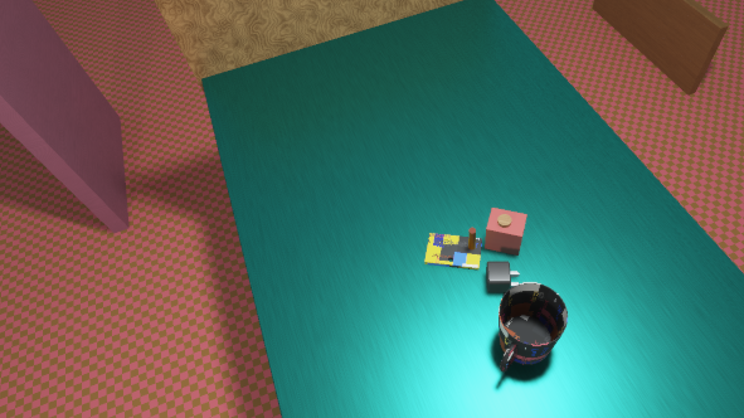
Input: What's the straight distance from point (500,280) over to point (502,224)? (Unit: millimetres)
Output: 97 mm
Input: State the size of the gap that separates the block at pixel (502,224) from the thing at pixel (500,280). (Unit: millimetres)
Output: 37 mm
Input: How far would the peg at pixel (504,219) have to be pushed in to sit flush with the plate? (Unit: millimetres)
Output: 7 mm
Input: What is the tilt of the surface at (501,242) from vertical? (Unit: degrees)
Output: 0 degrees
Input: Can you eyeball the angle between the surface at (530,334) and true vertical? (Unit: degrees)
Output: 90 degrees
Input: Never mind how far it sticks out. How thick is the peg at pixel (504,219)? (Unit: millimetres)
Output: 24 mm
